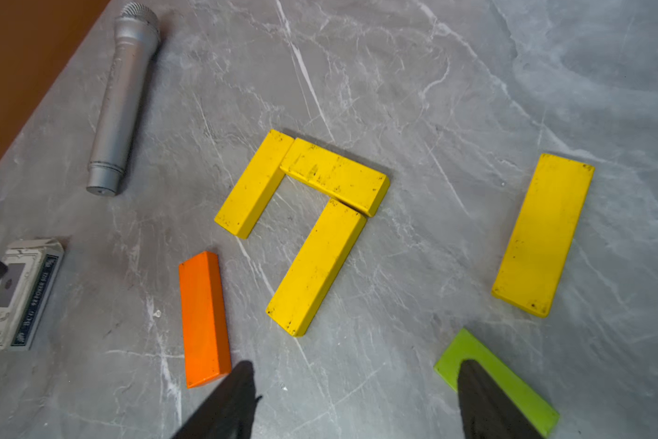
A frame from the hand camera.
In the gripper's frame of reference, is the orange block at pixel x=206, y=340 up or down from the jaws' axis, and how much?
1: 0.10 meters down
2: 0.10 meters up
1

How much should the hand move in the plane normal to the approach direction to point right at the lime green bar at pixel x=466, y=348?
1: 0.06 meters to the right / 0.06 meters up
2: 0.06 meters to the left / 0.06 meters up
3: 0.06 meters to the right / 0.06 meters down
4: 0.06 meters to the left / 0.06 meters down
3

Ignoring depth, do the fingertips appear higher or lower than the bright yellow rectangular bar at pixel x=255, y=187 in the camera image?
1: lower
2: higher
1

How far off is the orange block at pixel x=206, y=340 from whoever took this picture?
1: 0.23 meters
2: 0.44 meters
1

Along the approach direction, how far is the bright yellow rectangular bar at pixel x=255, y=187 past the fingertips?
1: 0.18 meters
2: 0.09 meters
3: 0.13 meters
1

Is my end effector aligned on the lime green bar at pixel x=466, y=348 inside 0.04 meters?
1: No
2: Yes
1

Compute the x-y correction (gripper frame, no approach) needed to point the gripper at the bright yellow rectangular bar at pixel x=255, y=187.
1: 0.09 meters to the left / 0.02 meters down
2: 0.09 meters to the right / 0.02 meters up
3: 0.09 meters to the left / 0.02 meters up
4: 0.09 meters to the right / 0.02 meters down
1

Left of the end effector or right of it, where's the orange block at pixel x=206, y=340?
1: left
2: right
1

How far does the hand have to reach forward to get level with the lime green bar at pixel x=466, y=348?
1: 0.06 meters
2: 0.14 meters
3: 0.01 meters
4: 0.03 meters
1

